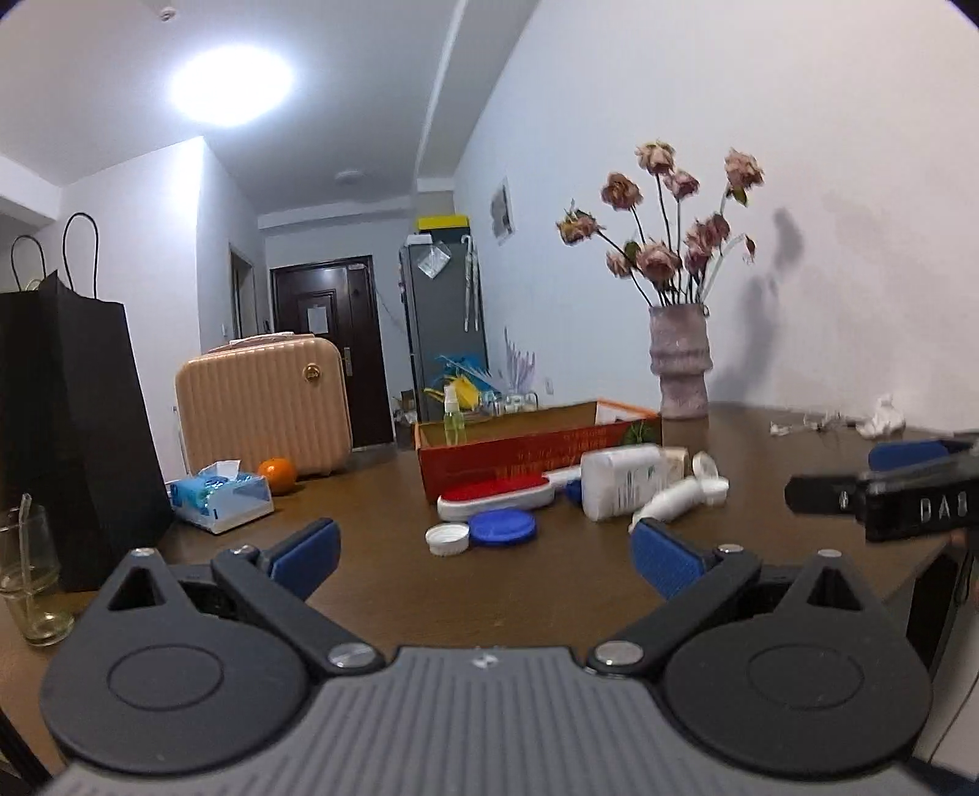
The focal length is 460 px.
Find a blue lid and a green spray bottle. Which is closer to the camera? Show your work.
Blue lid: pixel (502, 526), depth ≈ 42.5 cm
Green spray bottle: pixel (453, 417), depth ≈ 72.6 cm
Comparison: 42.5 < 72.6
Closer: blue lid
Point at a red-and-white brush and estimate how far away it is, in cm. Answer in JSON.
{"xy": [495, 496], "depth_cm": 48.0}
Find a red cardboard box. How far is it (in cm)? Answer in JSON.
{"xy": [532, 457], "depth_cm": 56.6}
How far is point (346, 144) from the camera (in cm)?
313.5
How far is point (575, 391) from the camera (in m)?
2.018
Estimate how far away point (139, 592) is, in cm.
6.7
